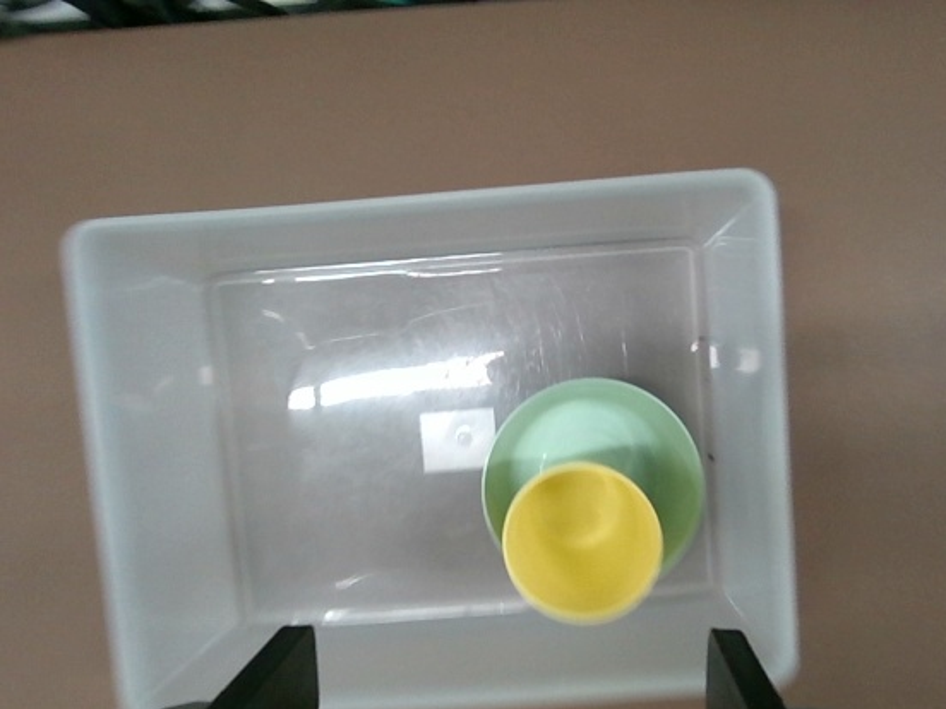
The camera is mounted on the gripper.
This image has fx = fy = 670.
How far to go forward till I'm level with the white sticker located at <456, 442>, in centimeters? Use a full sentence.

Moving straight along its axis, the tool tip reaches the level of the white sticker located at <456, 442> after 24.2 cm.

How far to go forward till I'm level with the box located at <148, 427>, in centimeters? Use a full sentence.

Moving straight along its axis, the tool tip reaches the level of the box located at <148, 427> after 18.1 cm.

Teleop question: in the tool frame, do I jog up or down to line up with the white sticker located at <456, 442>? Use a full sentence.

In the gripper's frame, the vertical direction toward the white sticker located at <456, 442> is up.

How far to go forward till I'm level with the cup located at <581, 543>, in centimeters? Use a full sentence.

Moving straight along its axis, the tool tip reaches the level of the cup located at <581, 543> after 18.9 cm.

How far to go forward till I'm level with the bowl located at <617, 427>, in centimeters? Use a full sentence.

Moving straight along its axis, the tool tip reaches the level of the bowl located at <617, 427> after 21.6 cm.

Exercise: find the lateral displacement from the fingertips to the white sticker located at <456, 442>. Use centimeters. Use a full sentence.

The left-right offset of the white sticker located at <456, 442> with respect to the end effector is 4.9 cm to the left.

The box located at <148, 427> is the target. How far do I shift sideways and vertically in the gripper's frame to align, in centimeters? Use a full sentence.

To center the box located at <148, 427> on the tool axis, the gripper moves 20.0 cm to the left and 4.2 cm up.

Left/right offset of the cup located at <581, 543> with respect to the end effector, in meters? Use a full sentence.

The lateral move that lines the hand up with the cup located at <581, 543> is 0.025 m to the right.

